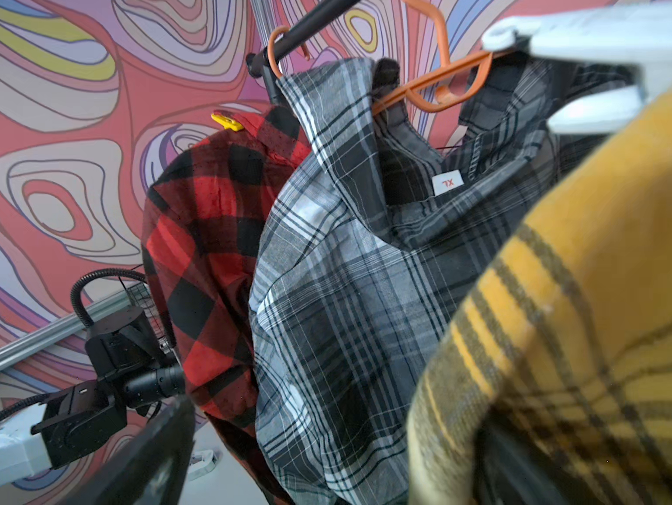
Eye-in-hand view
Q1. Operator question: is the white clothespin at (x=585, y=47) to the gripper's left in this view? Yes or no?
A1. no

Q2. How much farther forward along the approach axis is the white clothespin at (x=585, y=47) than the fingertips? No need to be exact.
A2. 0.06 m

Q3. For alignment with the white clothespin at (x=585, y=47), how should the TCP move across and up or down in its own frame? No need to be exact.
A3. 0.09 m right, then 0.10 m up

